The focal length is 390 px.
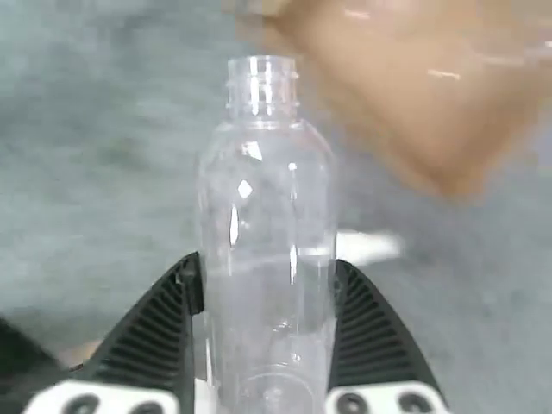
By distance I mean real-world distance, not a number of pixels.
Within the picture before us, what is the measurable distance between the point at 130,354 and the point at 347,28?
21.8 centimetres

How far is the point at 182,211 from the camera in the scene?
0.248 meters

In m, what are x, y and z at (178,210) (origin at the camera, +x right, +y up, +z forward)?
(-0.067, -0.002, 0.248)

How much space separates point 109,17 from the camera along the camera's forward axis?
0.719 ft

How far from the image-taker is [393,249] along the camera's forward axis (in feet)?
0.871

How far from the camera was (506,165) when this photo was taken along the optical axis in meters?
0.260

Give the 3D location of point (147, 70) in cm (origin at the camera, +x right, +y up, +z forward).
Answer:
(-8.0, 8.0, 22.7)

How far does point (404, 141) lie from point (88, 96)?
0.196 meters

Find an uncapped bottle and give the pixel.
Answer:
(264, 172)

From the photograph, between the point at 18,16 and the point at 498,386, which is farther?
the point at 498,386

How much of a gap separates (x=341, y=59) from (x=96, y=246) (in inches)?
7.61

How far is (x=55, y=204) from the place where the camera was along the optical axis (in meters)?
0.239

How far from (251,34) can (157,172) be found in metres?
0.101

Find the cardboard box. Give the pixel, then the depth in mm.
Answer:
(414, 78), 249 mm

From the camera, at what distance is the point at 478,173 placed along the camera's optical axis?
0.853ft

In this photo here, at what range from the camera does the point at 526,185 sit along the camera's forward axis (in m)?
0.263

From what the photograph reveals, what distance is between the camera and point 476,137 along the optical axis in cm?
25.7
